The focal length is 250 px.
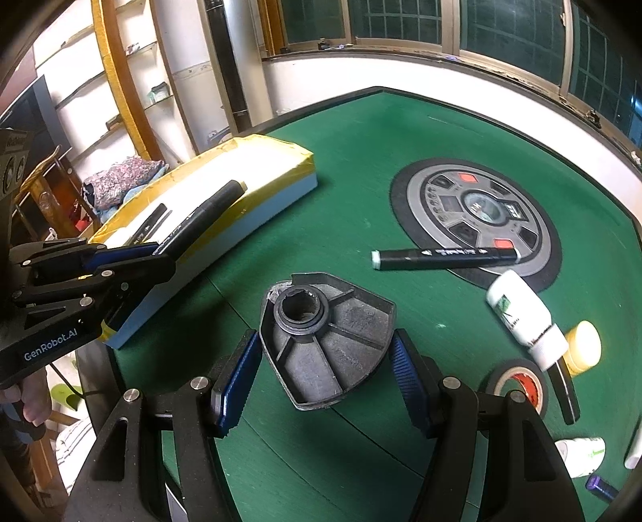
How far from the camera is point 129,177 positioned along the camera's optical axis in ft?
3.451

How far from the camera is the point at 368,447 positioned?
4.69 inches

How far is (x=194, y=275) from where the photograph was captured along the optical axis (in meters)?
0.202

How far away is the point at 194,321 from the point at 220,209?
94 mm

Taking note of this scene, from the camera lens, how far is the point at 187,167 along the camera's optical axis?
0.293 metres

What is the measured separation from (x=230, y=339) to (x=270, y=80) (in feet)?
6.481

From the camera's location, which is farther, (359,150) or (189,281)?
(359,150)

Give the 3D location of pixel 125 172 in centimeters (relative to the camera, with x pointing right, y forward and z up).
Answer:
(-117.0, 103.3, 59.2)

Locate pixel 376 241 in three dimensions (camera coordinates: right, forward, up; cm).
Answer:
(4.8, 21.4, 2.6)

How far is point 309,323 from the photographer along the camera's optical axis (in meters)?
0.098

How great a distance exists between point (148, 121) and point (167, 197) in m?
1.612

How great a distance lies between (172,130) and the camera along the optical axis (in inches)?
52.32

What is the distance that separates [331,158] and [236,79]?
153.6 centimetres

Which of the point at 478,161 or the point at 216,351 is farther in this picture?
the point at 478,161

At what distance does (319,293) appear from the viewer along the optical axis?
105 mm

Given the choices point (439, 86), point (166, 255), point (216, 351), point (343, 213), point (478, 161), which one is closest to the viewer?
point (166, 255)

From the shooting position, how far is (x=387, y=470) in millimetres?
108
